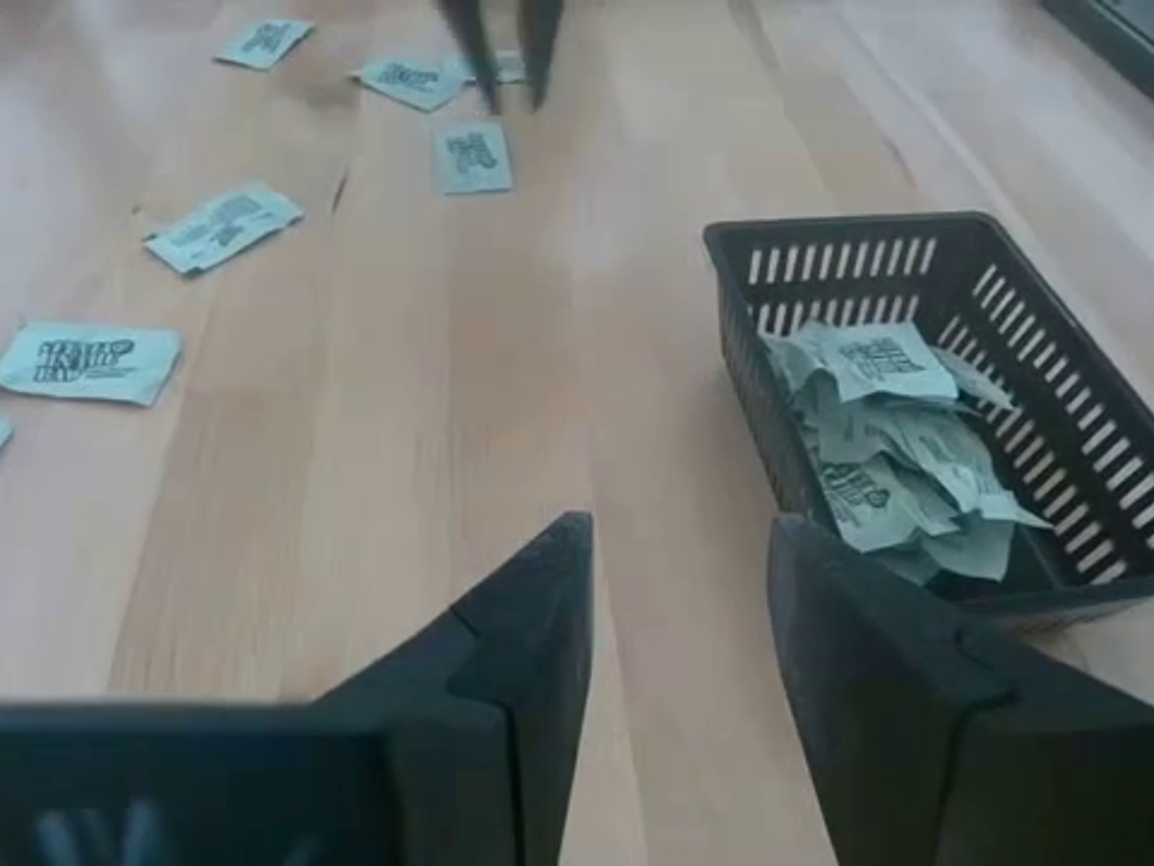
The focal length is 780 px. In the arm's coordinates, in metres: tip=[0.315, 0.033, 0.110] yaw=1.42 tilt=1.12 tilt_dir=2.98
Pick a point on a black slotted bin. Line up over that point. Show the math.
Black slotted bin: pixel (1147, 540)
Spot straight below the gripper: (635, 831)
Offset right in the image ≈ 0.147 m
Offset up in the image ≈ 0.070 m
Image right, in the arm's axes = (cos(yaw), sin(yaw)) = (cos(1.42), sin(1.42)) = (0.150, 0.989)
Image up, in the arm's axes = (-sin(yaw), cos(yaw)) = (-0.989, 0.150)
Move = offset right * image right + offset up * image up = 0.147 * (0.150, 0.989) + 0.070 * (-0.989, 0.150) = (-0.047, 0.156) m
Target = tip + move = (0.315, 0.033) + (-0.047, 0.156) = (0.268, 0.189) m
Length of the move = sqrt((-0.047)^2 + 0.156^2) = 0.163 m
Lined up to begin with (within 0.02 m)? 0.163 >= 0.02, so no
